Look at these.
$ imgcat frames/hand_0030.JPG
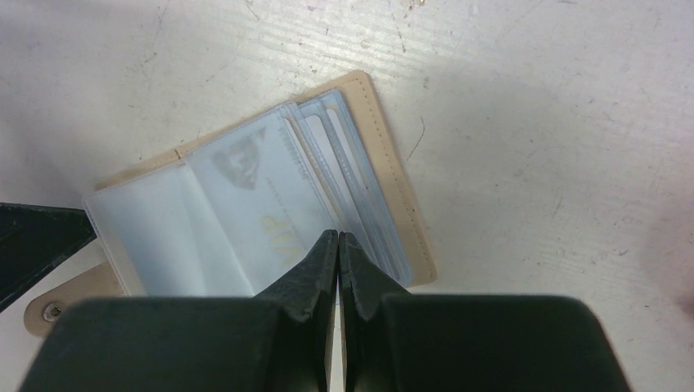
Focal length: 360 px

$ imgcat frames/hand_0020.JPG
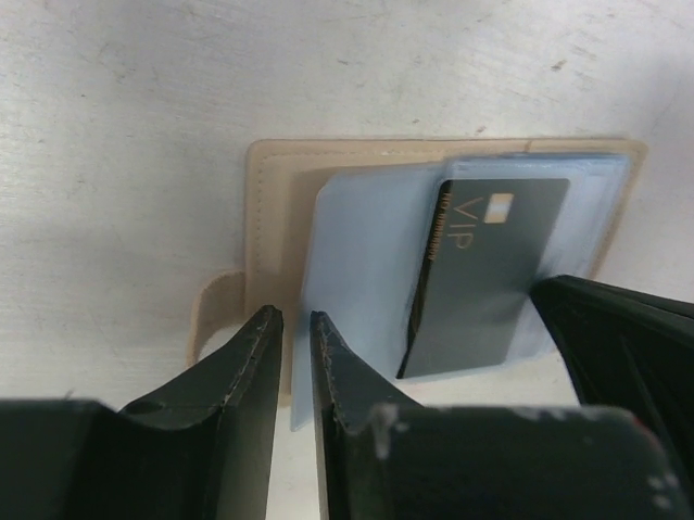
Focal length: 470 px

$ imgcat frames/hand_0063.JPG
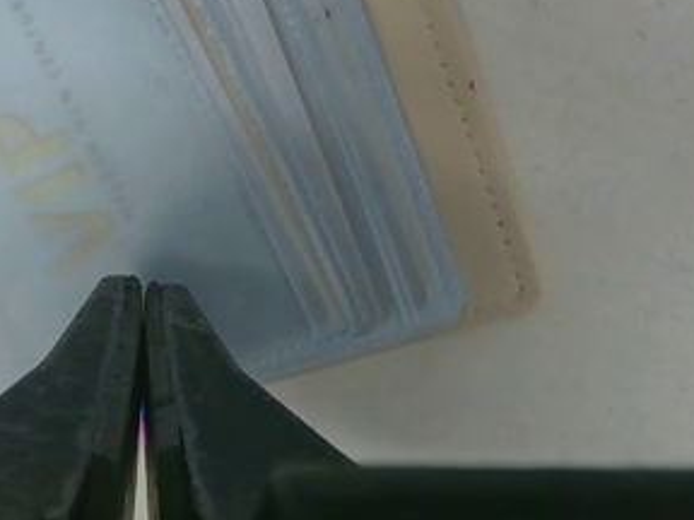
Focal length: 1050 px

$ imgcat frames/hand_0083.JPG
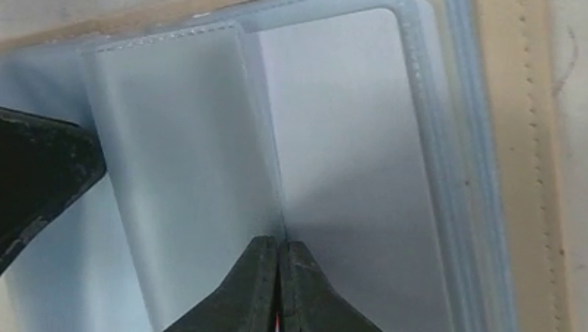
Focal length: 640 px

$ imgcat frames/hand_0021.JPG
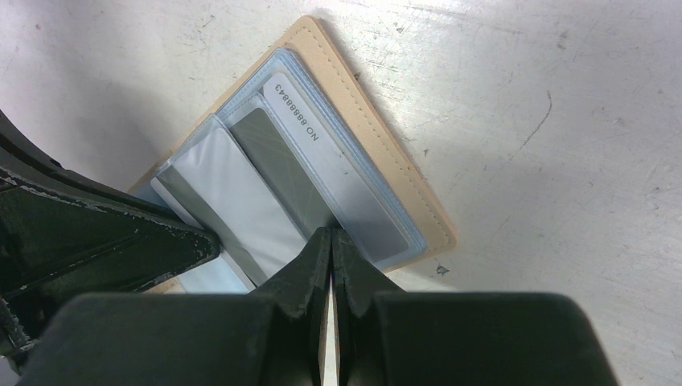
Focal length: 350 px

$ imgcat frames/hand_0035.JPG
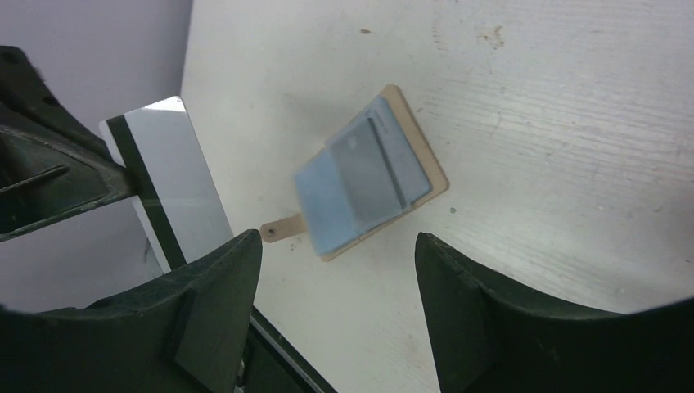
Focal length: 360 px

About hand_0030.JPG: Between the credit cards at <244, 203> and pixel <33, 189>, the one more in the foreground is the credit cards at <244, 203>.
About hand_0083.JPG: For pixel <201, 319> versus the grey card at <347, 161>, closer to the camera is pixel <201, 319>.
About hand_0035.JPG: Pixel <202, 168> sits 176 millimeters from the camera.
